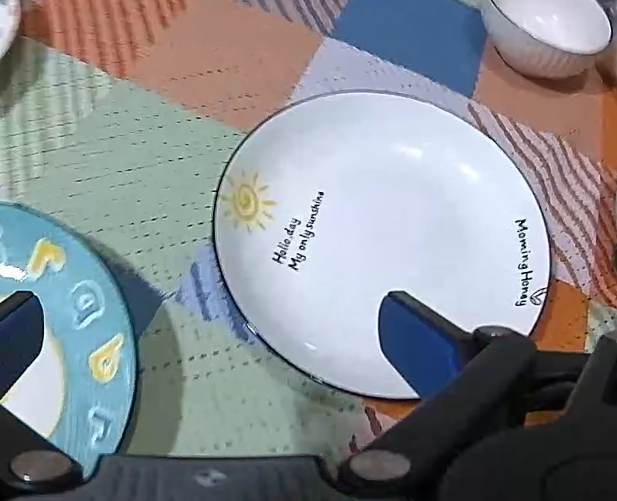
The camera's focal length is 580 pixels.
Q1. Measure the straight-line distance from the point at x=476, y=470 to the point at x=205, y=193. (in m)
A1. 0.314 m.

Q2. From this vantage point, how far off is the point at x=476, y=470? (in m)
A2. 0.064 m.

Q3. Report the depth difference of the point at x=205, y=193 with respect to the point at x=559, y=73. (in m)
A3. -0.059 m.

